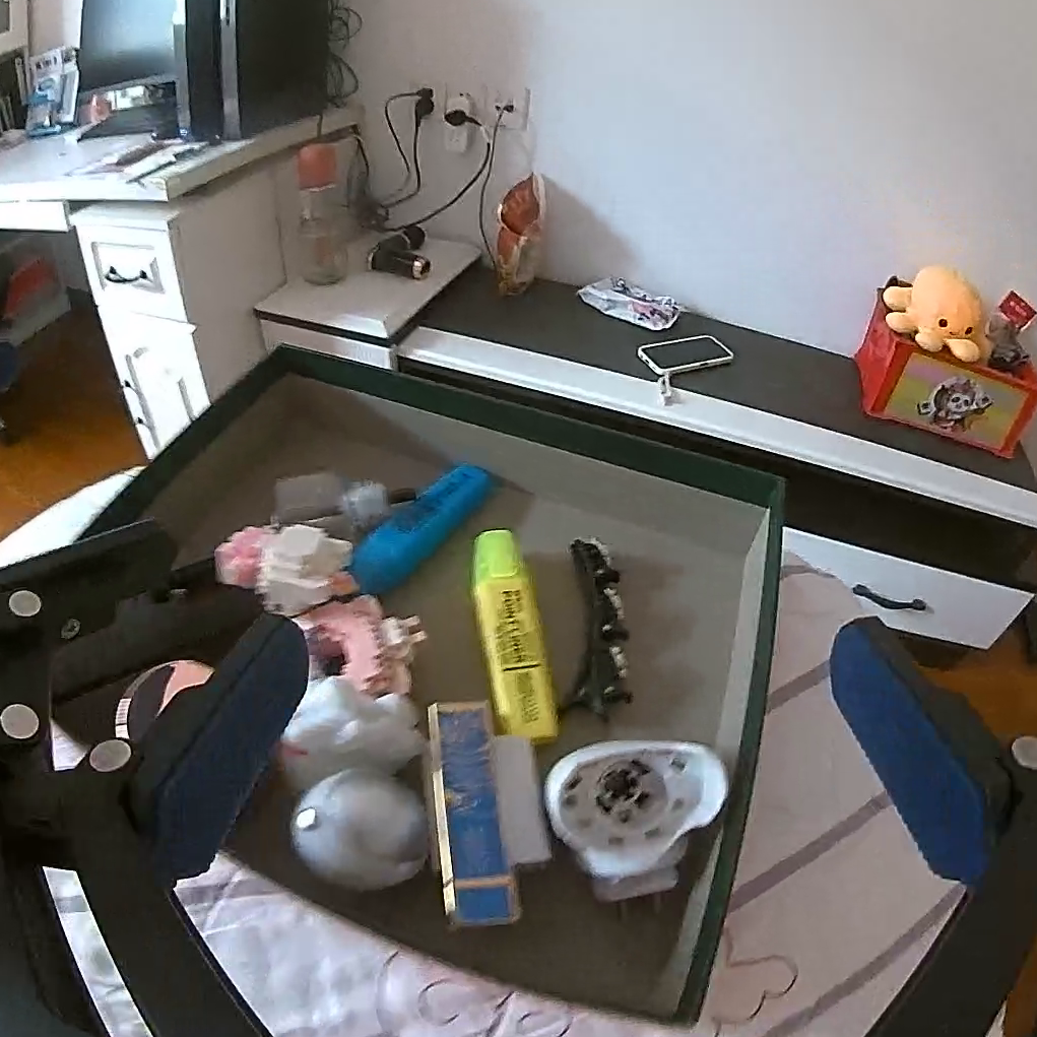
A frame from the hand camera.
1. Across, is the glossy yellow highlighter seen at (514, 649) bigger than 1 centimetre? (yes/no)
yes
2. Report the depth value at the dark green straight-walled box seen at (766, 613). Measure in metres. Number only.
0.229
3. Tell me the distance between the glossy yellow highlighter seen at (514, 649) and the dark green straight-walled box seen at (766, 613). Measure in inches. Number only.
4.0
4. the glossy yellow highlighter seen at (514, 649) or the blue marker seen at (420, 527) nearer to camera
glossy yellow highlighter
